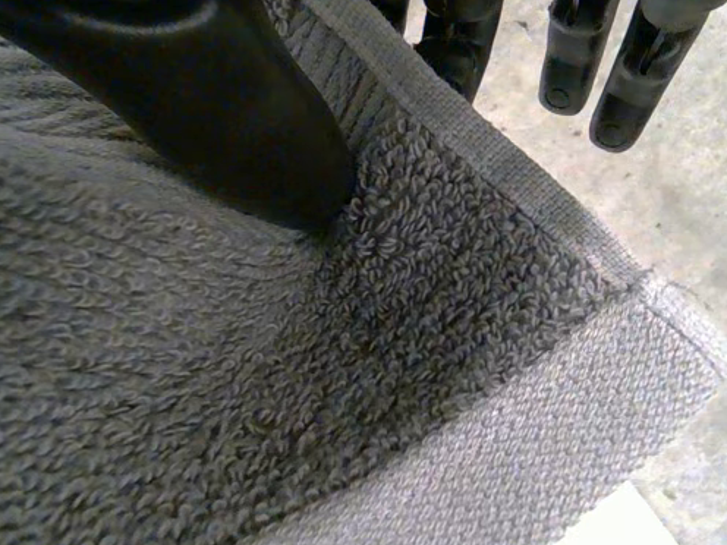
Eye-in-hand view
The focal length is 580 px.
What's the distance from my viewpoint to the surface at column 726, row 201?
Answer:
About 40.5 cm
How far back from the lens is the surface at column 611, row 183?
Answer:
About 44.1 cm
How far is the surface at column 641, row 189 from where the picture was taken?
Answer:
About 43.2 cm
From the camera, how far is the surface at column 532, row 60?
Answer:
About 47.1 cm
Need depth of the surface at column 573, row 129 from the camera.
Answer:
About 45.5 cm
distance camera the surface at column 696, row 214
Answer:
About 41.3 cm
